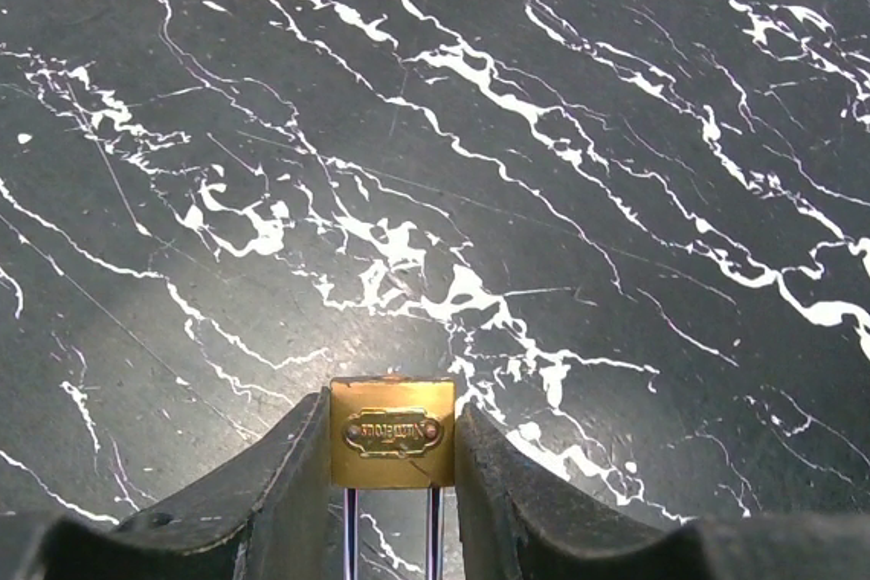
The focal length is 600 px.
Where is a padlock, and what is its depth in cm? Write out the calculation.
Location: (391, 425)
Edges: (344, 522), (443, 522)
Size in pixels = 443 - 344 = 99 px
Actual size ≈ 2.5 cm
Distance from the camera = focal length · actual size / size in pixels = 600 · 2.5 / 99 = 15.2 cm
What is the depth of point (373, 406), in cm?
14.0
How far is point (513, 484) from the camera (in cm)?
9.2
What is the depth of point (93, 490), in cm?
20.0
